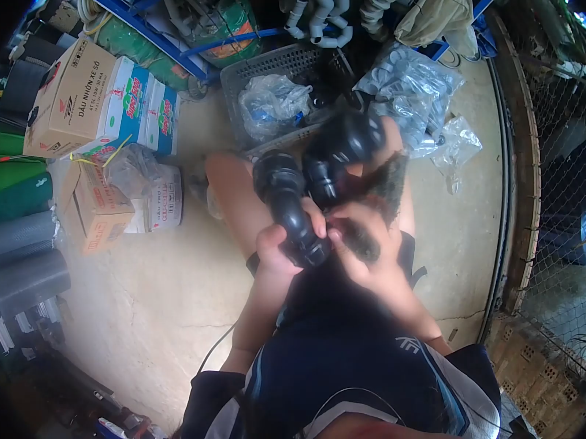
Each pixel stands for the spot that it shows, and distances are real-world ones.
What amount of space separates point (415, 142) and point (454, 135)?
495mm

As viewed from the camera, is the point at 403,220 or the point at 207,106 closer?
the point at 403,220

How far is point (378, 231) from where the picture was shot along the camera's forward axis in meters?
0.19

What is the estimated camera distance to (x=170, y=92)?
2.921 feet

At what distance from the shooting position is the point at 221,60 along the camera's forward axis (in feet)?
2.52

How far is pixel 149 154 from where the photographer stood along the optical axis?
732mm

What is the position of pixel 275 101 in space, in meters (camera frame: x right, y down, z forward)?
(-0.076, -0.467, 0.810)

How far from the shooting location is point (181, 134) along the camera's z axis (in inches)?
40.02

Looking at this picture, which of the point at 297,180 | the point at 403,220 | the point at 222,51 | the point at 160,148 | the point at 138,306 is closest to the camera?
the point at 297,180

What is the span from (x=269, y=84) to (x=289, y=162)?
80.0 cm

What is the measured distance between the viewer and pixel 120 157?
65.1 cm

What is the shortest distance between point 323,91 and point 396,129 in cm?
47.5

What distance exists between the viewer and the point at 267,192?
7.97 inches

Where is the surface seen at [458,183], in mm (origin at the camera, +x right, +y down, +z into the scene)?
(786, -172, 857)

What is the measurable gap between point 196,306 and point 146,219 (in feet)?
1.82

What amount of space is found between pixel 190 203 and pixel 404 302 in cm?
99.4

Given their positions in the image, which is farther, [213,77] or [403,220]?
[213,77]

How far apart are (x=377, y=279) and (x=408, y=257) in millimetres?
276

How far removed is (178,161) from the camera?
101.3 cm

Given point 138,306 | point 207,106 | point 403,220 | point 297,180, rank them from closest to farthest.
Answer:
1. point 297,180
2. point 403,220
3. point 207,106
4. point 138,306

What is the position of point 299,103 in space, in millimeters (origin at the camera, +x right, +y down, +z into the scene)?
(20, -474, 832)

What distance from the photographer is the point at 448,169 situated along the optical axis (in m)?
0.86
